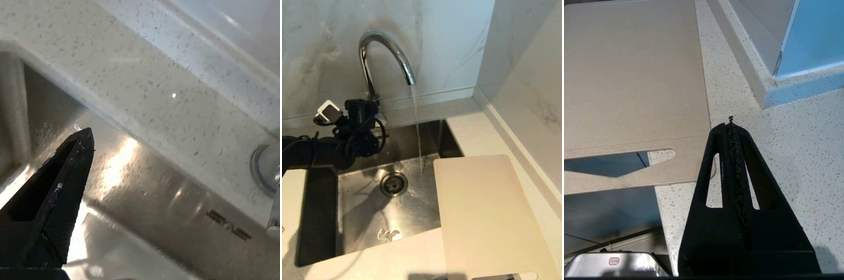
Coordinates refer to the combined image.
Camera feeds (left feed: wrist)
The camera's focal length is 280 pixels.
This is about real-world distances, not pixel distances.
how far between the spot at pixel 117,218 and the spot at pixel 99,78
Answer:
23.0 centimetres
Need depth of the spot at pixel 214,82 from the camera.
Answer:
26.7 centimetres
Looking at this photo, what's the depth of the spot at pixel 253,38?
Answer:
22.3 centimetres
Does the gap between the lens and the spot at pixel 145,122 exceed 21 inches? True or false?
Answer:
false
